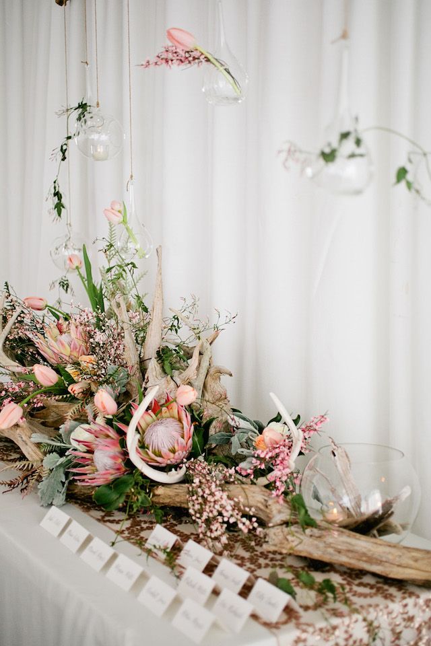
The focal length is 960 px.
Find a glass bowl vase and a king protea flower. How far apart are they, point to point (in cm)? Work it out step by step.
Glass bowl vase: pixel (363, 489), depth ≈ 165.4 cm
King protea flower: pixel (165, 434), depth ≈ 182.9 cm
Offset across the image ≈ 35.8 cm
Depth offset = 182.9 − 165.4 = 17.5 cm
Straight-line distance = √(offset across the image² + depth offset²) = √(35.8² + 17.5²) = 39.8 cm
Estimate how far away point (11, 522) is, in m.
1.858
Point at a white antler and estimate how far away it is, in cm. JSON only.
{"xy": [292, 429], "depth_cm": 181.9}
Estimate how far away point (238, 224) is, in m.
2.333
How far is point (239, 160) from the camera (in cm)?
232.3
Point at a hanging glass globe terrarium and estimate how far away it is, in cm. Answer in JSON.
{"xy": [343, 147], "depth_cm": 133.2}
